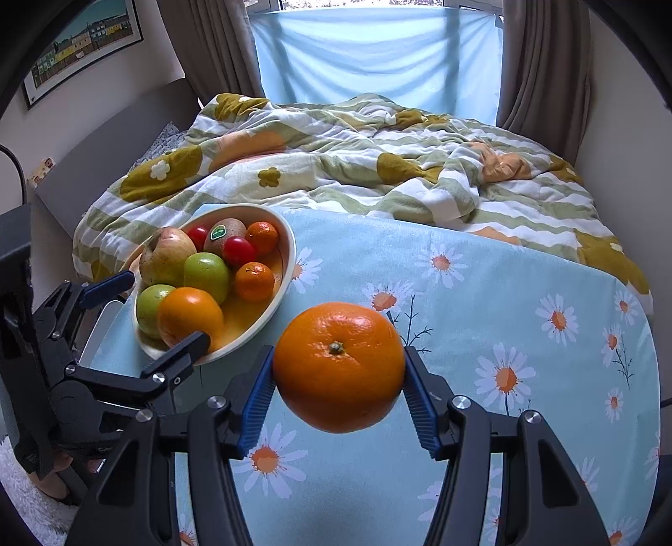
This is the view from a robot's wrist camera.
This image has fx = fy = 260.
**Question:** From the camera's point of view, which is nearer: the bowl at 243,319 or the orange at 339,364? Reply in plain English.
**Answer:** From the camera's viewpoint, the closer of the bowl at 243,319 and the orange at 339,364 is the orange.

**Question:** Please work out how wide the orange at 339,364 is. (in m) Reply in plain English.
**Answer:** The real width of the orange at 339,364 is roughly 0.054m.

